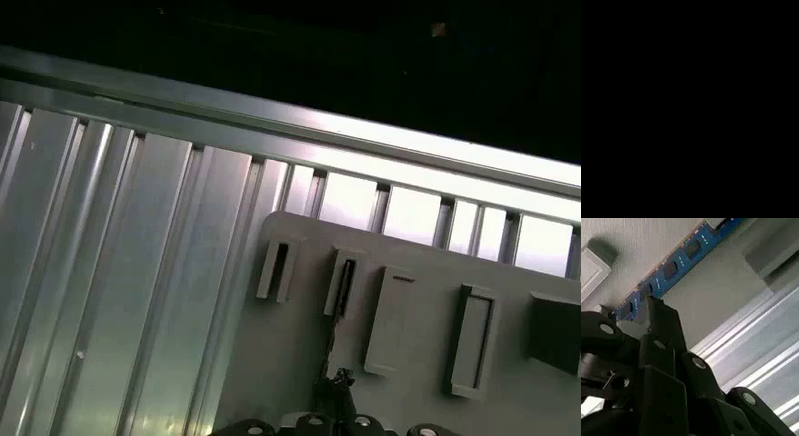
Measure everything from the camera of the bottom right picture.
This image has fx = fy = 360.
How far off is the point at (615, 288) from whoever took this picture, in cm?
20.4 centimeters
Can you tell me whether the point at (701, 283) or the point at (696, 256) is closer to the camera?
The point at (696, 256)
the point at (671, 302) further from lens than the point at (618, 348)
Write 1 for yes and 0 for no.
1
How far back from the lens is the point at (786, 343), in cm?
24.6 centimeters
